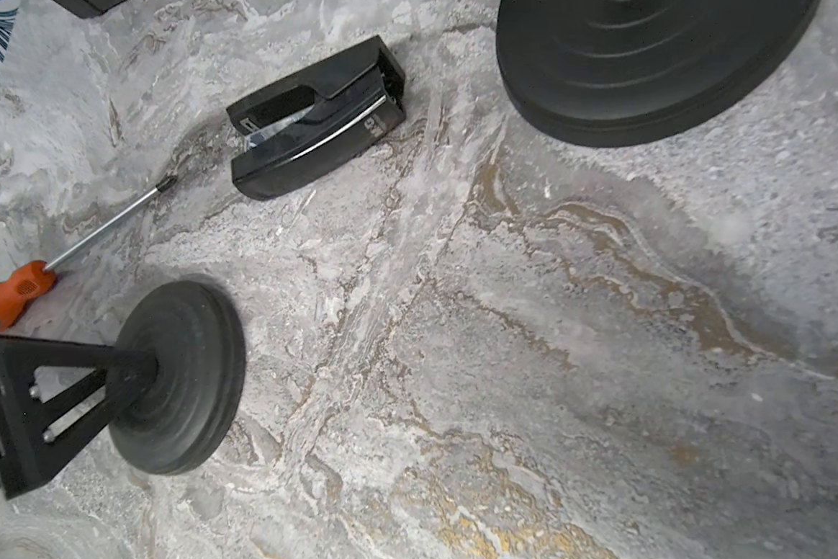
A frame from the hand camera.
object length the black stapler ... 10cm.
